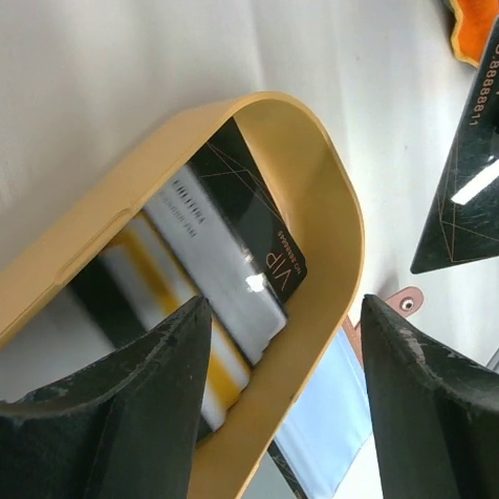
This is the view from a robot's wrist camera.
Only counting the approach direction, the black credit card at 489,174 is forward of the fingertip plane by 0.9 in.
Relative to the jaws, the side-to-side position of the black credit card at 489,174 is 2.4 in to the right.
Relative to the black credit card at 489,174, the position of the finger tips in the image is lower.
